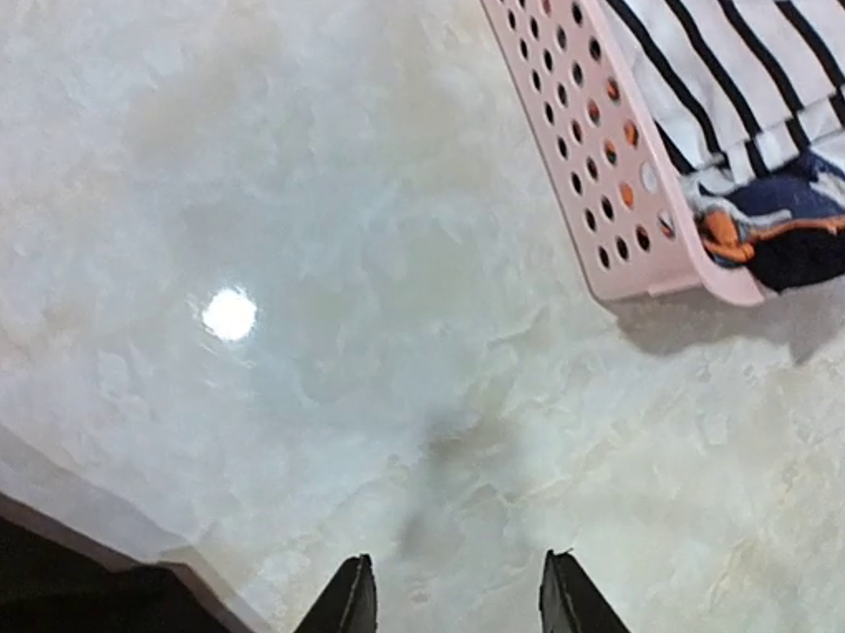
Which way the black fabric at (x=20, y=612) moves to reach the pink perforated basket at (x=632, y=226), left or right in the image: right.
The way the pink perforated basket at (x=632, y=226) must go, vertically in the frame, to land at the black fabric at (x=20, y=612) is down.
